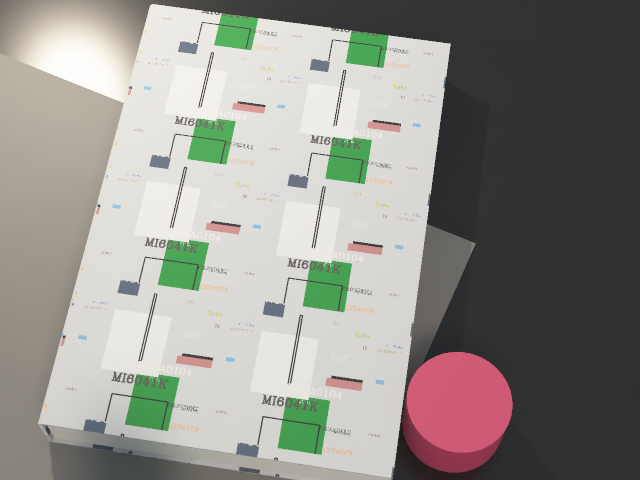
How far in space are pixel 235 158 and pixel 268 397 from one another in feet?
0.435

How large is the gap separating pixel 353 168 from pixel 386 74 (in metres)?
0.061

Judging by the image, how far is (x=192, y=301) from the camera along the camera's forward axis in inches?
24.13

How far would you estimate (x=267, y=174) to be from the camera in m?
0.645

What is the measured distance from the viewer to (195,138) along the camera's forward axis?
654 millimetres

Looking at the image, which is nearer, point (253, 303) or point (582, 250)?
point (253, 303)

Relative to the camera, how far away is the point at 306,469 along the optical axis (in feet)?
1.938

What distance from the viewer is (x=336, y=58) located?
67.8 centimetres

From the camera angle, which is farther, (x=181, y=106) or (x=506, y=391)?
(x=181, y=106)

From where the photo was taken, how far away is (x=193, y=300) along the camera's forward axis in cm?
61.3

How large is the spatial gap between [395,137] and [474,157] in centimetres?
5.5

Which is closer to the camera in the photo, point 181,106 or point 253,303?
point 253,303

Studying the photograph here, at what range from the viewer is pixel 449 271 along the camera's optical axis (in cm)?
65.3

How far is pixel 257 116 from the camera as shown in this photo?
661mm

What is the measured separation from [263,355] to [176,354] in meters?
0.042

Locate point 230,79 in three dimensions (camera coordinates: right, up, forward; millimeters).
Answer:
(-48, 87, 671)

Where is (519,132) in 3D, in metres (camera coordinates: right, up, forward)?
(0.111, 0.060, 0.693)

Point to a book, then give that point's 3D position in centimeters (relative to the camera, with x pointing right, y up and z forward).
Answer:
[255,250], at (-3.2, -0.5, 62.5)
